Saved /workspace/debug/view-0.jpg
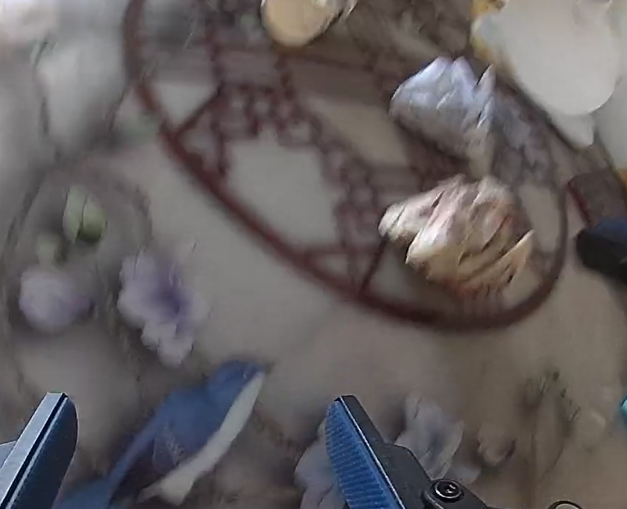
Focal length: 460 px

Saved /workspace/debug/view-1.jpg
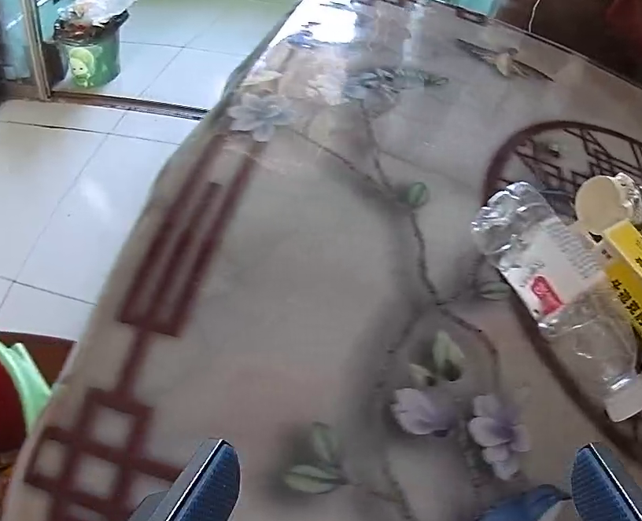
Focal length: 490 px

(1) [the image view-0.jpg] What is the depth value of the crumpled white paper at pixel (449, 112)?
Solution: Approximately 29.9 cm.
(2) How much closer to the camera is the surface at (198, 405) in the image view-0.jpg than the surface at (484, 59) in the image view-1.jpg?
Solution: 33.9 cm.
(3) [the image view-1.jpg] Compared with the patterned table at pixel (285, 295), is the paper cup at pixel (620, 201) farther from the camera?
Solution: Yes.
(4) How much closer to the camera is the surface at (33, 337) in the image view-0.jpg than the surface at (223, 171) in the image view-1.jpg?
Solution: 18.3 cm.
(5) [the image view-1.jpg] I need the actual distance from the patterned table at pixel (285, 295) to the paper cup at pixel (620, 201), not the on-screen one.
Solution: Approximately 27.9 cm.
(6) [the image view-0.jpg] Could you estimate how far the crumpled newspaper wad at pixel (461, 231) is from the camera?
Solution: Approximately 24.8 cm.
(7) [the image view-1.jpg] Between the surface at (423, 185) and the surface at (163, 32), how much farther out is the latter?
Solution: Approximately 150.0 cm.
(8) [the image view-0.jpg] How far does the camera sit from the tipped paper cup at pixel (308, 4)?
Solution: Approximately 29.3 cm.
